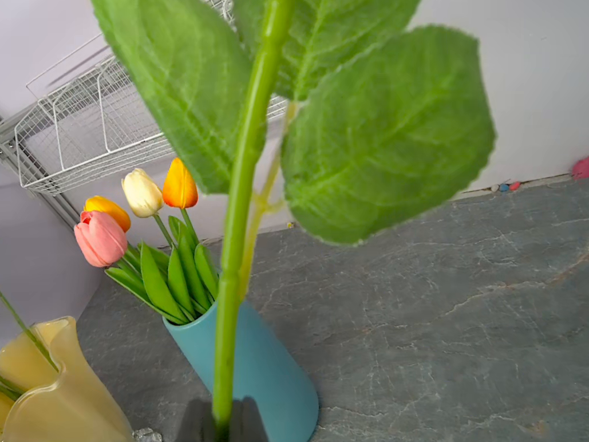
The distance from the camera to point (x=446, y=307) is 0.516 metres.
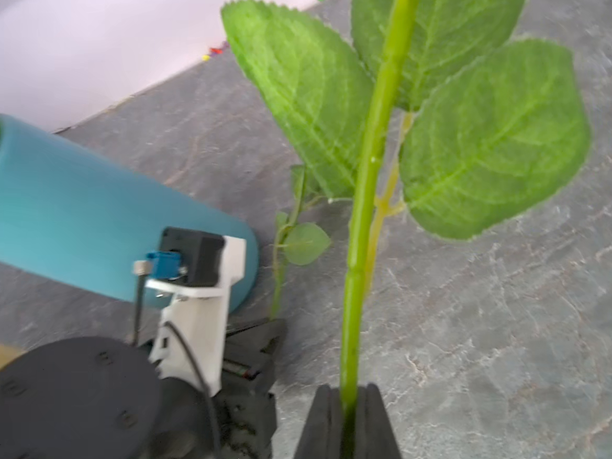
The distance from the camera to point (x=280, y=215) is 0.350 metres.
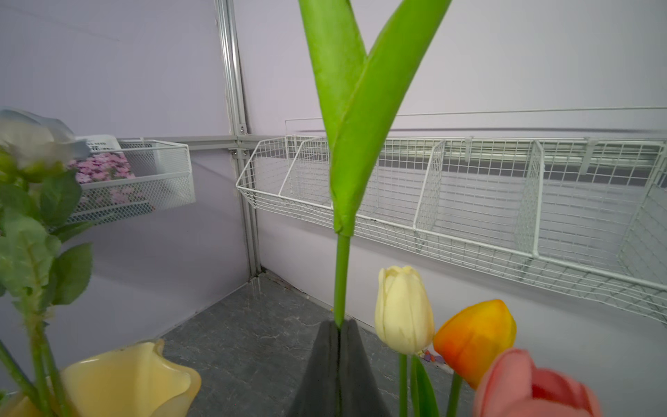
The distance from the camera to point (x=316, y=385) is 0.063 metres.
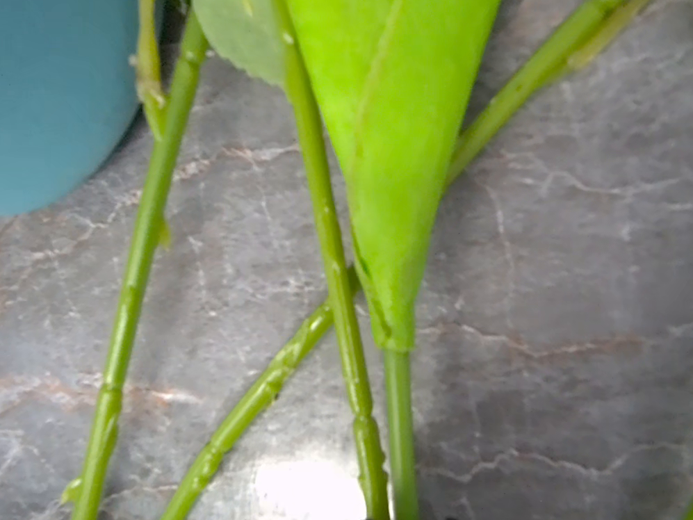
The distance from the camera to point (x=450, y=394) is 0.095 metres.
